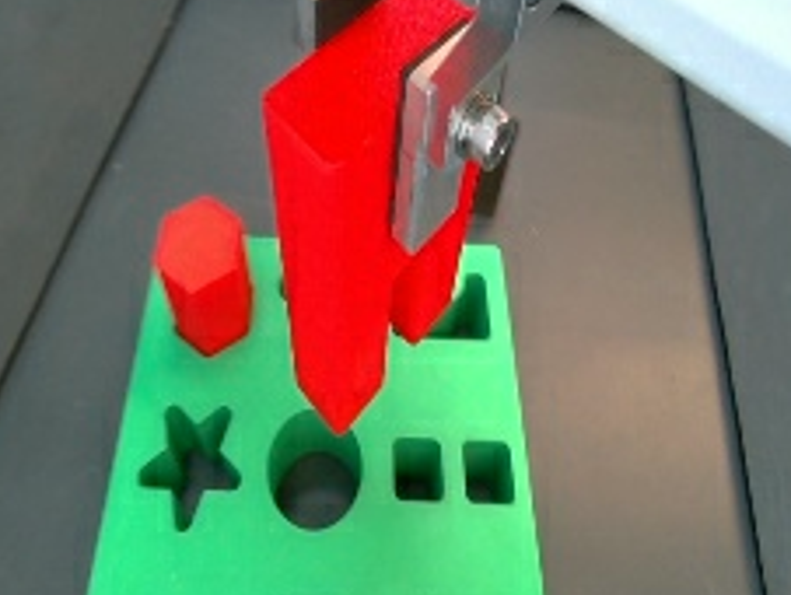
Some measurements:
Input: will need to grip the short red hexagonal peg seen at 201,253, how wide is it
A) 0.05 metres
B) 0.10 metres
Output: A
